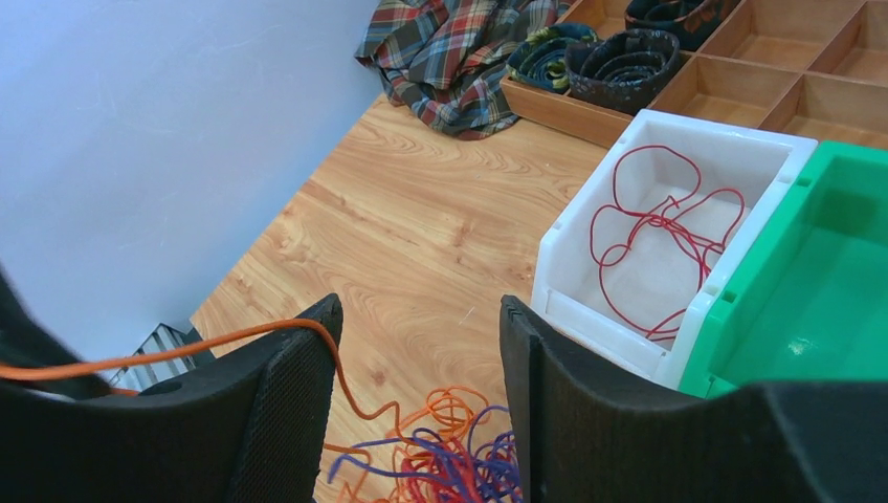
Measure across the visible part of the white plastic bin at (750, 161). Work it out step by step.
Physical size ≈ 11.9 cm
Edge pixels: (588, 179), (736, 264)
Size in pixels = √((736 − 588)² + (264 − 179)²) = 171 px
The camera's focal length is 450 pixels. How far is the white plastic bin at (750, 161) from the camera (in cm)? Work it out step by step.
Depth = focal length × physical size ÷ size in pixels = 450 × 11.9 ÷ 171 = 31.3 cm
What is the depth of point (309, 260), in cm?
58.4
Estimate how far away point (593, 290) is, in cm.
37.9
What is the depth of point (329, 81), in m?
0.714
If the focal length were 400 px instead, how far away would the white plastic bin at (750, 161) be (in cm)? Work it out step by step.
Depth = focal length × physical size ÷ size in pixels = 400 × 11.9 ÷ 171 = 27.8 cm
